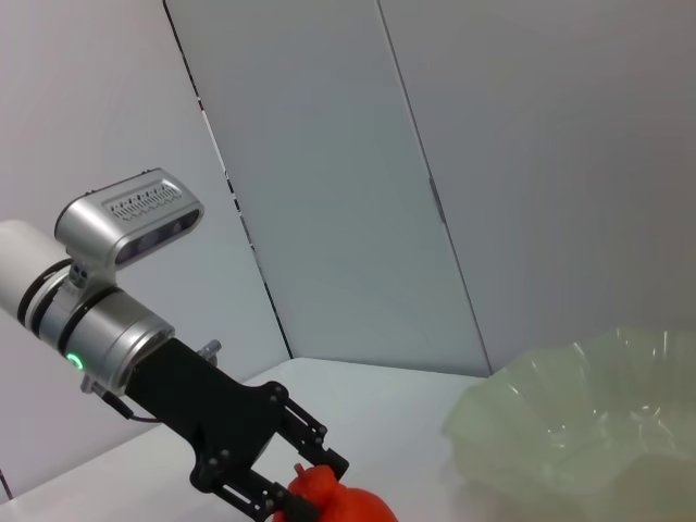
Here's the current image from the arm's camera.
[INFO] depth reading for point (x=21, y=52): 81 centimeters
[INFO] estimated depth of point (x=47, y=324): 40 centimeters
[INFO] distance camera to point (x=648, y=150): 48 centimeters
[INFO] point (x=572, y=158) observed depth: 53 centimeters
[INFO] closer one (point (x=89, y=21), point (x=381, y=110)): point (x=381, y=110)
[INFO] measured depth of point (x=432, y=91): 61 centimeters
